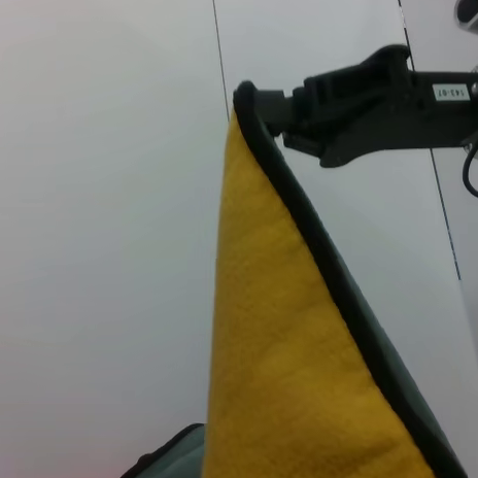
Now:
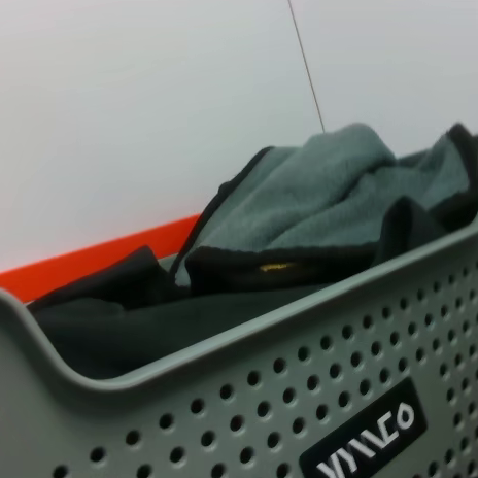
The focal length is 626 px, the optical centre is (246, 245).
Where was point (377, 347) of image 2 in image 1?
out of view
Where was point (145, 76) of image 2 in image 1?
[97, 343]
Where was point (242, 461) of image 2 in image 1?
out of view
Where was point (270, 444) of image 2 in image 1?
out of view
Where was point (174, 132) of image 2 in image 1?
[112, 396]
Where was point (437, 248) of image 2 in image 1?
out of view
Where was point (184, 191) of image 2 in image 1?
[108, 455]
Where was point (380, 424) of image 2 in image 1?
out of view
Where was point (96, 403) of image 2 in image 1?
out of view
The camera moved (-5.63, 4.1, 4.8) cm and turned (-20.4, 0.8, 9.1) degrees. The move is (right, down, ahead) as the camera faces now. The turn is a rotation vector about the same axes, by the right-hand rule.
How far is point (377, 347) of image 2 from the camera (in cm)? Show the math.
Same point in image 1: out of view, so can't triangulate
Depth: about 22.2 cm
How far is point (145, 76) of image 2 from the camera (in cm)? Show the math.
Same point in image 1: (97, 343)
Lens distortion: small
Without the rotation = (97, 343) rotated by (20.4, -0.8, -9.1) degrees = (87, 142)
Disparity in y = 142 - 76 = 66 px
Pixels from centre = 142 - 245 = -103 px
Depth = (focal length * move down - pixels from centre * move ahead) / disparity = (626 * 4.1 - (-103) * 4.8) / 66 = (2566.6 - (-494.4)) / 66 = 3061 / 66 = 46.4 cm
